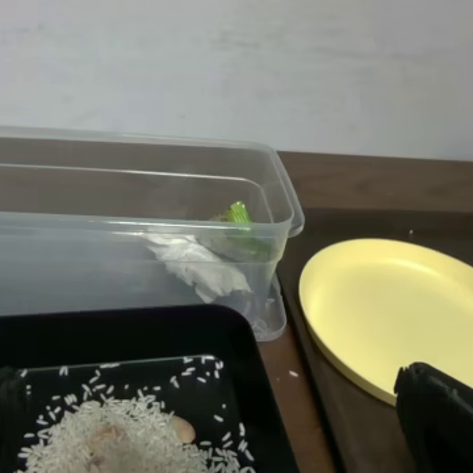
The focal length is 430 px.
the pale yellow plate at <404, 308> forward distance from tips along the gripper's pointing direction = 219 millimeters
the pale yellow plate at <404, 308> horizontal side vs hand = Right
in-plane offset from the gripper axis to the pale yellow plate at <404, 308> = Right: 161 millimeters and down: 135 millimeters
